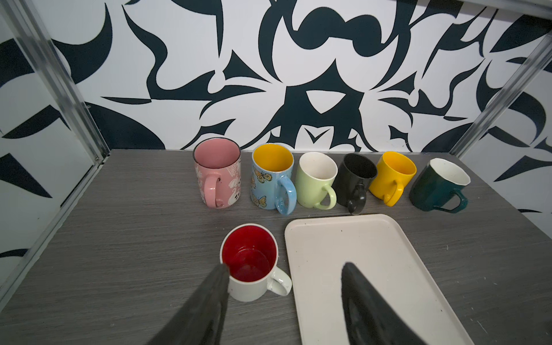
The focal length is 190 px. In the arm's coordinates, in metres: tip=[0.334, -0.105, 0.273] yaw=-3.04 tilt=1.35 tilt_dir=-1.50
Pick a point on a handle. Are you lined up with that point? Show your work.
Handle: pixel (279, 282)
Spot straight below the gripper: below the image
Gap right in the image ~ 0.024 m
Gap up in the image ~ 0.074 m
Image right, in the arm's axes = (cos(yaw), sin(yaw)) = (cos(-3.04), sin(-3.04)) = (-0.995, -0.101)
Image up, in the arm's axes = (-sin(yaw), cos(yaw)) = (0.101, -0.995)
Move = gap right * image right + gap up * image up = 0.024 * (-0.995, -0.101) + 0.074 * (0.101, -0.995) = (-0.016, -0.076) m
Goal = tip + move = (0.334, -0.105) + (-0.016, -0.076) = (0.318, -0.181) m
Distance to move = sqrt((-0.016)**2 + (-0.076)**2) = 0.078 m
Lined up (within 0.02 m)? 0.078 >= 0.02, so no
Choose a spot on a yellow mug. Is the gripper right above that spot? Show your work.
Yellow mug: pixel (388, 182)
Spot straight below the gripper: below the image
Gap right in the image ~ 0.285 m
Gap up in the image ~ 0.289 m
Image right, in the arm's axes = (cos(yaw), sin(yaw)) = (cos(-3.04), sin(-3.04)) = (-0.995, -0.101)
Image up, in the arm's axes = (-sin(yaw), cos(yaw)) = (0.101, -0.995)
Move = gap right * image right + gap up * image up = 0.285 * (-0.995, -0.101) + 0.289 * (0.101, -0.995) = (-0.254, -0.316) m
Goal = tip + move = (0.334, -0.105) + (-0.254, -0.316) = (0.080, -0.421) m
Distance to move = sqrt((-0.254)**2 + (-0.316)**2) = 0.405 m
Lined up (within 0.02 m)? 0.405 >= 0.02, so no
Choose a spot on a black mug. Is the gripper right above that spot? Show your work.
Black mug: pixel (353, 191)
Spot straight below the gripper: below the image
Gap right in the image ~ 0.192 m
Gap up in the image ~ 0.260 m
Image right, in the arm's axes = (cos(yaw), sin(yaw)) = (cos(-3.04), sin(-3.04)) = (-0.995, -0.101)
Image up, in the arm's axes = (-sin(yaw), cos(yaw)) = (0.101, -0.995)
Move = gap right * image right + gap up * image up = 0.192 * (-0.995, -0.101) + 0.260 * (0.101, -0.995) = (-0.165, -0.278) m
Goal = tip + move = (0.334, -0.105) + (-0.165, -0.278) = (0.169, -0.383) m
Distance to move = sqrt((-0.165)**2 + (-0.278)**2) = 0.323 m
Lined up (within 0.02 m)? 0.323 >= 0.02, so no
